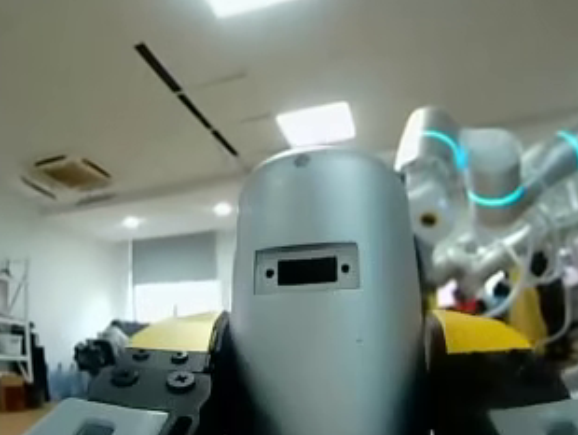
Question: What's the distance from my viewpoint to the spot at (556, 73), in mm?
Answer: 2780 mm

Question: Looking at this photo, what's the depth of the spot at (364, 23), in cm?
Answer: 223.7 cm

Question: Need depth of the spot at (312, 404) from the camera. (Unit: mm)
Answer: 81 mm

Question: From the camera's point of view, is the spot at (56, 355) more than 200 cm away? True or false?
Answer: true

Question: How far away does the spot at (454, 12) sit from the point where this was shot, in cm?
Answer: 214.0 cm

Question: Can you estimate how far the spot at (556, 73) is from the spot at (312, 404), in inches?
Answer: 150.3 in

